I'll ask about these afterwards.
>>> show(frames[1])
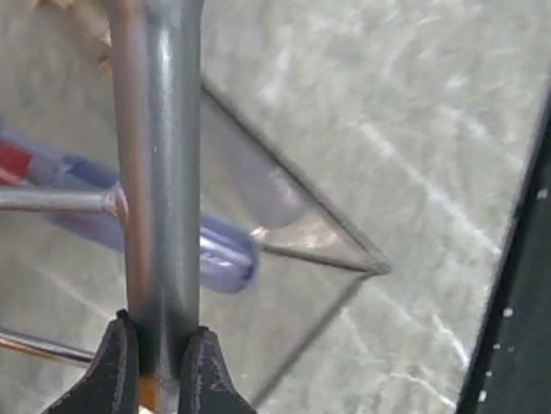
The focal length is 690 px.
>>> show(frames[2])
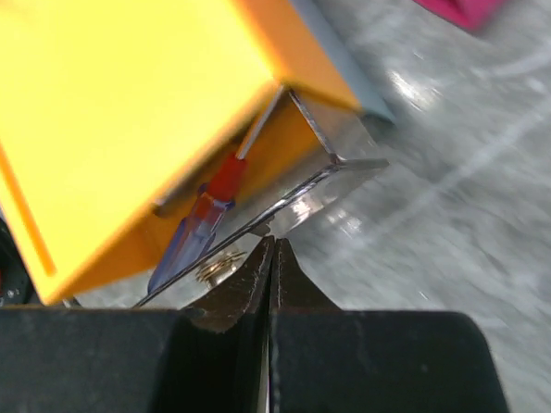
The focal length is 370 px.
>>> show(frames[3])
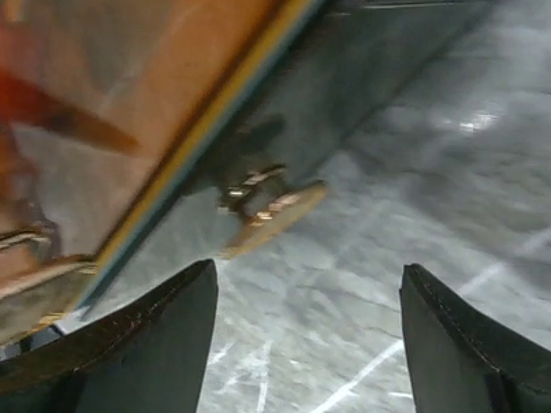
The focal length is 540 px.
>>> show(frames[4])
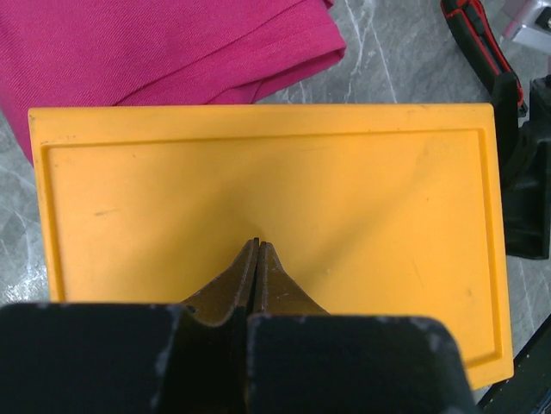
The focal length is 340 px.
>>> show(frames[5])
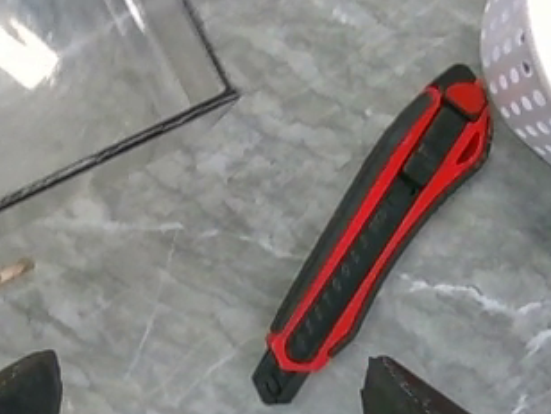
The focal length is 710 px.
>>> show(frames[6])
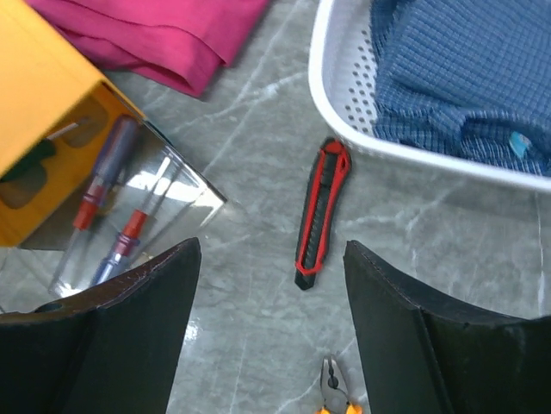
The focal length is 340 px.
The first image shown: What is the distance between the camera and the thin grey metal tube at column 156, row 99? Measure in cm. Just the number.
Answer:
11.6
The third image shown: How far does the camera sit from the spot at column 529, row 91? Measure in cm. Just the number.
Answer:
13.8
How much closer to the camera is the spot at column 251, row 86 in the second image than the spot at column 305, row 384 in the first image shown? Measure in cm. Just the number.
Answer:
19.3
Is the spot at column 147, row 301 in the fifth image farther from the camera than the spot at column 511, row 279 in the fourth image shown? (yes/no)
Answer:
no
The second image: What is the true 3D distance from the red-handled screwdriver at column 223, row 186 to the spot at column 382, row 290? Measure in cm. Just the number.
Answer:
13.3
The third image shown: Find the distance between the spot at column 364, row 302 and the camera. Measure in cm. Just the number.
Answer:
20.2
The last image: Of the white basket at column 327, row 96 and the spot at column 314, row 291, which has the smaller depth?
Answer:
white basket at column 327, row 96
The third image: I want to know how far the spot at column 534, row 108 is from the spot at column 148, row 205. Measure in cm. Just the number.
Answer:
10.3
